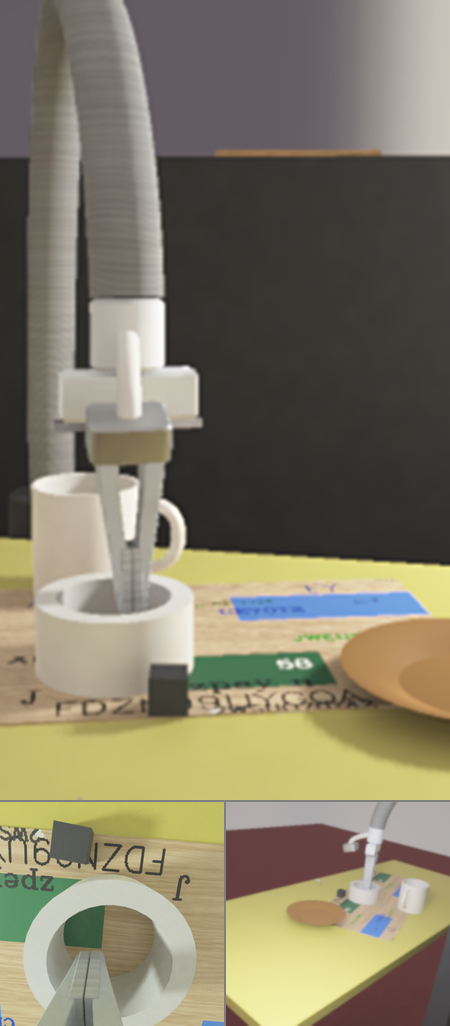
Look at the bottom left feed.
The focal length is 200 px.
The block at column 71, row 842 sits 12.2 cm from the camera.
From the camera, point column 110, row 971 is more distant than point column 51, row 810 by 3.2 cm.
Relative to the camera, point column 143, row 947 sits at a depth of 16.7 cm.
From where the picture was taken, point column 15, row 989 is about 17.5 cm away.
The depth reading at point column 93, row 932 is 16.3 cm.
